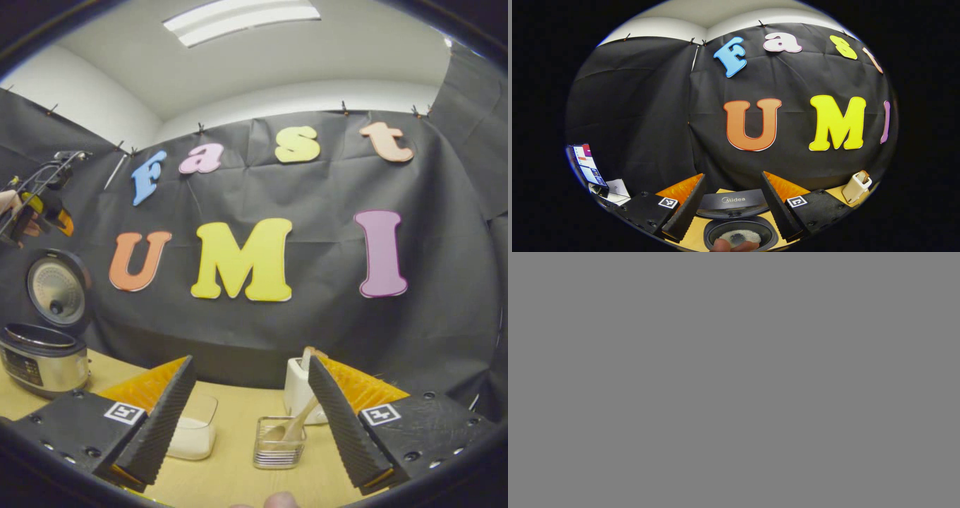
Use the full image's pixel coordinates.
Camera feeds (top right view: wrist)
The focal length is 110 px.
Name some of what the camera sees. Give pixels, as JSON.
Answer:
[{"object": "open rice cooker", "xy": [738, 231]}, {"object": "wooden desk", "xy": [694, 238]}]

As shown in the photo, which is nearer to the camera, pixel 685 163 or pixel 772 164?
pixel 772 164

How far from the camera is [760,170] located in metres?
0.543

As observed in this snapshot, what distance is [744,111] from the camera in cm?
59.0

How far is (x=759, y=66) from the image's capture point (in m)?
0.516

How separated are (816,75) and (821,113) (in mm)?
199

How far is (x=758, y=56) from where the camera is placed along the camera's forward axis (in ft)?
1.640

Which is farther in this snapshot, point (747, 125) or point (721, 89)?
point (721, 89)

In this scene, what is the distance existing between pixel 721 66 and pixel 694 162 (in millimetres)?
809

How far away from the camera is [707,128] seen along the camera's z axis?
26.81 inches

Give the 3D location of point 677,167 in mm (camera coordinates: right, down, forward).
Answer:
(-407, 329, 665)

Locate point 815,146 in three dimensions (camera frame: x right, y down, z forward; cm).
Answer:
(37.2, 10.3, 41.3)

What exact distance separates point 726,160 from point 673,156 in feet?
1.214

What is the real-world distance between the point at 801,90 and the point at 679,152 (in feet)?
2.717

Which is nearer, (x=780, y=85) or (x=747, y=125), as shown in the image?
(x=780, y=85)

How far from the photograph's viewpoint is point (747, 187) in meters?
0.590

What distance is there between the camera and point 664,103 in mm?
592

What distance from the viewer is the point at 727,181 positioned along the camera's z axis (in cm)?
66.3
